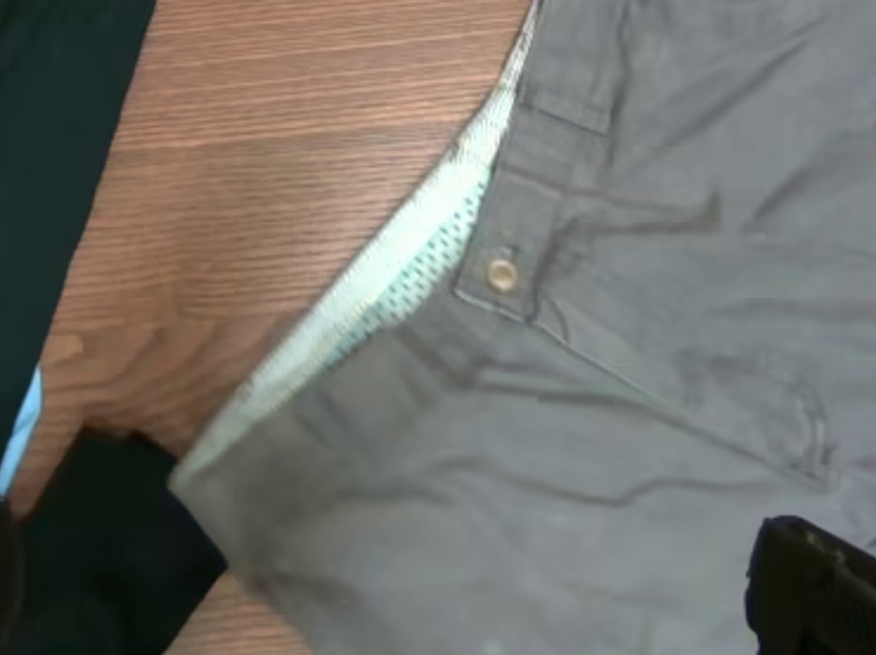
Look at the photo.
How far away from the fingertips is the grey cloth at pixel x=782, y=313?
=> 37.3 centimeters
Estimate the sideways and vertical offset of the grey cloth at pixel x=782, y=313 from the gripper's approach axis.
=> right by 20.8 centimeters, down by 12.5 centimeters
